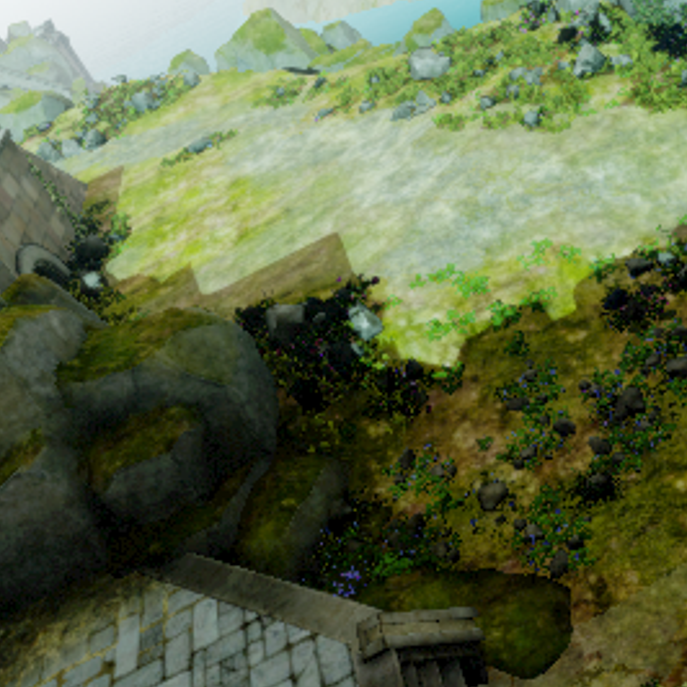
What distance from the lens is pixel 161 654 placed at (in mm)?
16170

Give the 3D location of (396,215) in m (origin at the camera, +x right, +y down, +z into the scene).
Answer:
(1.70, -3.90, 24.65)

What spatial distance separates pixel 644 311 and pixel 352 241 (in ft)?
31.5

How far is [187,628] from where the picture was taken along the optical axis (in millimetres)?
16337

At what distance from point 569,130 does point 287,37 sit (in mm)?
22966

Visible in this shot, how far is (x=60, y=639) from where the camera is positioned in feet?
58.5

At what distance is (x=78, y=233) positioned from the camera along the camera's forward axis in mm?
35392

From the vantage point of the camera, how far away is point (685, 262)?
18.9 m

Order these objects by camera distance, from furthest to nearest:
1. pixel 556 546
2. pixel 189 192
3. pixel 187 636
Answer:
pixel 189 192
pixel 187 636
pixel 556 546

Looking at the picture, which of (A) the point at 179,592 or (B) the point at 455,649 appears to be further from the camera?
(A) the point at 179,592

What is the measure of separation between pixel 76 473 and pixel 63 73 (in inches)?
2557

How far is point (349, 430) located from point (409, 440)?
57.7 inches

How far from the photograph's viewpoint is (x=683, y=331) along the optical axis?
17044mm

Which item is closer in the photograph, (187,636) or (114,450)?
(187,636)

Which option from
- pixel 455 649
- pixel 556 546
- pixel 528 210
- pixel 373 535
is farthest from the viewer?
pixel 528 210

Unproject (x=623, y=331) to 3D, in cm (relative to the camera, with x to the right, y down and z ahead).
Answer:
(645, -29, 1822)

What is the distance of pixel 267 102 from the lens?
3833 cm

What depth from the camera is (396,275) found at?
22237mm

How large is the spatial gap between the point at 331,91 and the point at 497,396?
21.6 meters

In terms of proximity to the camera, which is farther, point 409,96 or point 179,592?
point 409,96

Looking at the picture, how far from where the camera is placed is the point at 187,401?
60.9 feet

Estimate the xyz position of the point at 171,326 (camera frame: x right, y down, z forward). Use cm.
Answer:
(-364, -43, 1879)

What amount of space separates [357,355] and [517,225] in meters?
6.14
